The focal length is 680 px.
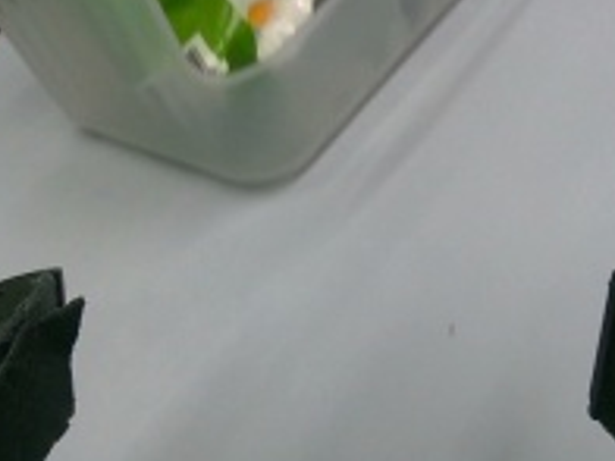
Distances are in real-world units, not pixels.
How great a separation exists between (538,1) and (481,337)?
0.159 m

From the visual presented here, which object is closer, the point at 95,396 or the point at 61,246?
the point at 95,396

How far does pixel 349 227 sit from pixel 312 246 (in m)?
0.013

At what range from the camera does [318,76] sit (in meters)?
0.223

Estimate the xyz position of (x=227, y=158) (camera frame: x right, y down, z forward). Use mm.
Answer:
(-27, -24, 227)

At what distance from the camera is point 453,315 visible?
186 mm

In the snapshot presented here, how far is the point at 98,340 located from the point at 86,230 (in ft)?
0.179

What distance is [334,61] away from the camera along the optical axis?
0.742 ft

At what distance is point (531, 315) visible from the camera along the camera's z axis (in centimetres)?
18.0

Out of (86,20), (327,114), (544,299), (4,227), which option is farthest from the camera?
(4,227)

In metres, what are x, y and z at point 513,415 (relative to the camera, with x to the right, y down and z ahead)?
(0.049, 0.044, 0.162)

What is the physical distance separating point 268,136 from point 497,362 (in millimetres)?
98

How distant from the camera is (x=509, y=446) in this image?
15.7cm

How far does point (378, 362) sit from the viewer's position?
7.12 inches

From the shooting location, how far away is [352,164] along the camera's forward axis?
9.35 inches

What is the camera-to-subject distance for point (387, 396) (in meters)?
0.174

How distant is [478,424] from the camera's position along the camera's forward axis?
163 mm

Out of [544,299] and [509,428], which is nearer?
[509,428]

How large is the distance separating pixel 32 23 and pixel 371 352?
0.529 ft

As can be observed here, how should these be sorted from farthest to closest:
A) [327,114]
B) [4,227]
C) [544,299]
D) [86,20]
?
1. [4,227]
2. [327,114]
3. [86,20]
4. [544,299]

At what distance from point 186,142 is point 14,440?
6.64 inches

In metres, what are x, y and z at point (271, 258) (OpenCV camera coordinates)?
(-0.012, 0.009, 0.217)

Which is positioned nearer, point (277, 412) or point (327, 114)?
point (277, 412)
